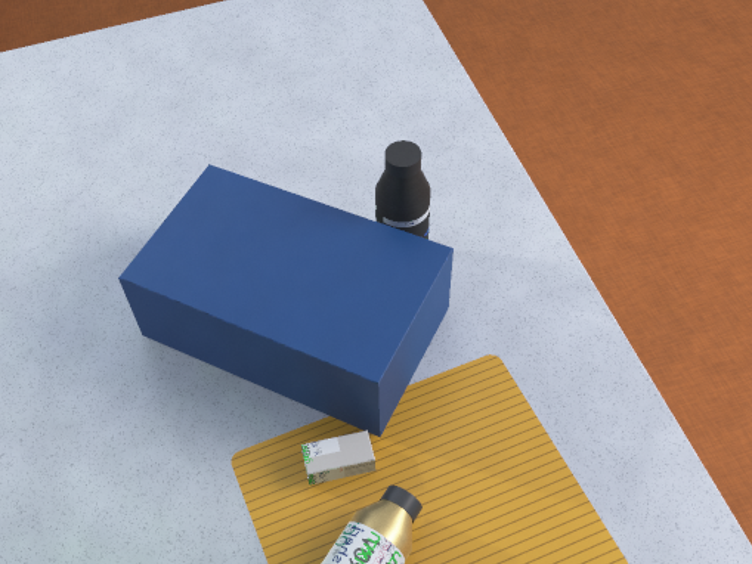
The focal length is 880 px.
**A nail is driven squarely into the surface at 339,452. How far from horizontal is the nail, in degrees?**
~90 deg

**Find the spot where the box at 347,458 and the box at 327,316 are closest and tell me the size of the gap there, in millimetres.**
~8 mm

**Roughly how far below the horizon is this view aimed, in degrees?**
~53 deg

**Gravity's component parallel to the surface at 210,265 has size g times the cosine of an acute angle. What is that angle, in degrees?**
~90 deg

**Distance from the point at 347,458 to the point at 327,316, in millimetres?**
~112 mm

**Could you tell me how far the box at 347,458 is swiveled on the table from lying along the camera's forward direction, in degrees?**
~78 deg

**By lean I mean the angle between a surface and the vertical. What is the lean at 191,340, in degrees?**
~0 deg

